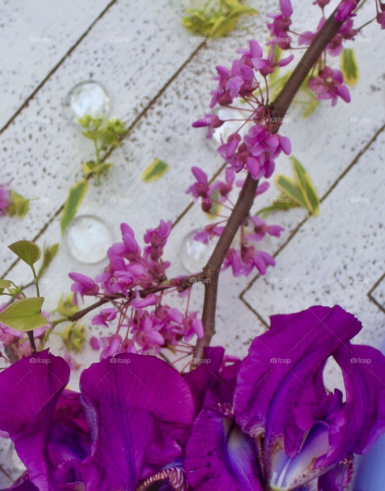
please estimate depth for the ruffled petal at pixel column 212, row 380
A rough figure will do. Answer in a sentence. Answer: The range from the camera to the ruffled petal at pixel column 212, row 380 is 25 cm.
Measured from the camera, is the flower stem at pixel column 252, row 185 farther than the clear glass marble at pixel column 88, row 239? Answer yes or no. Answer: No
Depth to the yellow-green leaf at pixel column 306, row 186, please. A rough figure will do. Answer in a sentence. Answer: The distance between the lens and the yellow-green leaf at pixel column 306, row 186 is 33 cm.
